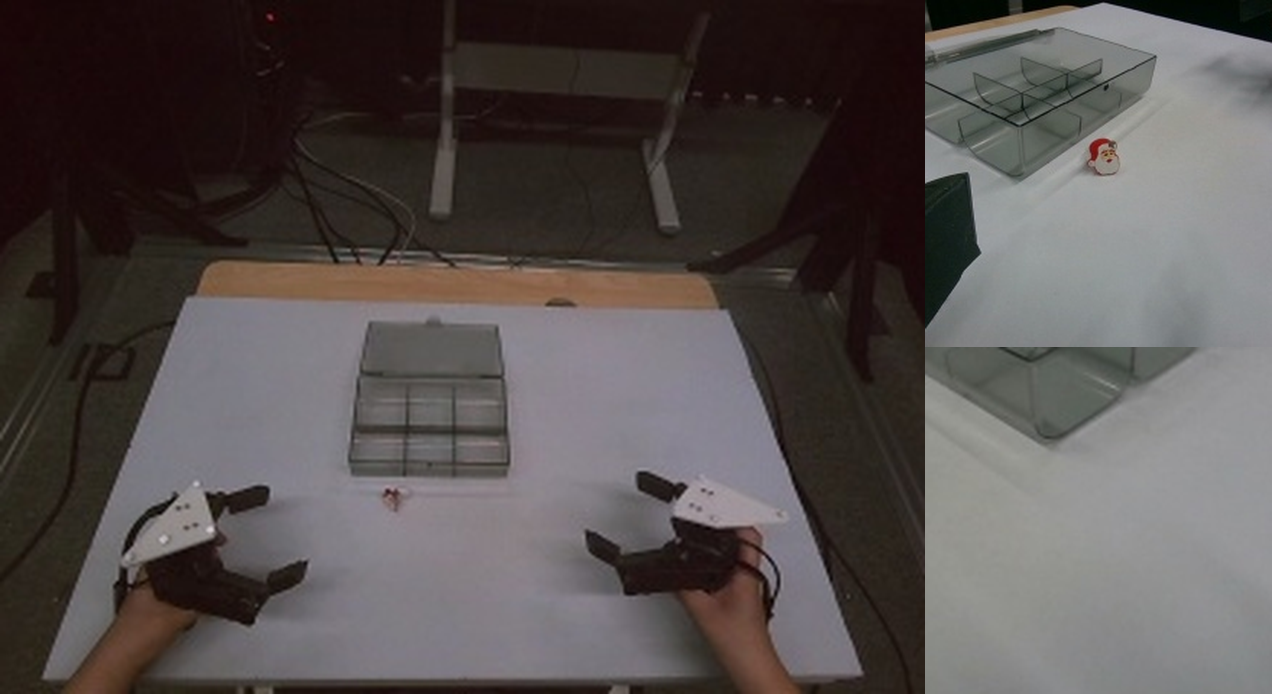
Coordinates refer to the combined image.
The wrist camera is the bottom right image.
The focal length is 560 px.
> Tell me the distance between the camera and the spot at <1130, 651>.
Roughly 0.169 m
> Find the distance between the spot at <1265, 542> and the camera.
Roughly 0.198 m
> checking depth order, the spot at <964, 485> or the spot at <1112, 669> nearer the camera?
The spot at <1112, 669>
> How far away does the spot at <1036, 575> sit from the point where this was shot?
Roughly 0.189 m
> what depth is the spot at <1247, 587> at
Roughly 0.185 m
